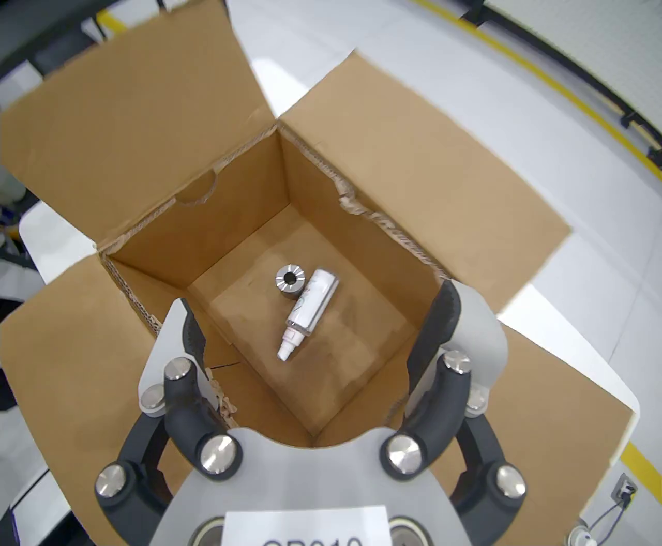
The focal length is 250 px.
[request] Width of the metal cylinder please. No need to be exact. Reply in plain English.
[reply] The width of the metal cylinder is 4 centimetres.
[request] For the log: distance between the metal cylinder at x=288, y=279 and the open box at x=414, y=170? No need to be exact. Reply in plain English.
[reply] The segment joining the metal cylinder and the open box has a length of 20 centimetres.
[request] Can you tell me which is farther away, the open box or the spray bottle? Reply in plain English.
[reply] As for the open box and the spray bottle, the farther away is the spray bottle.
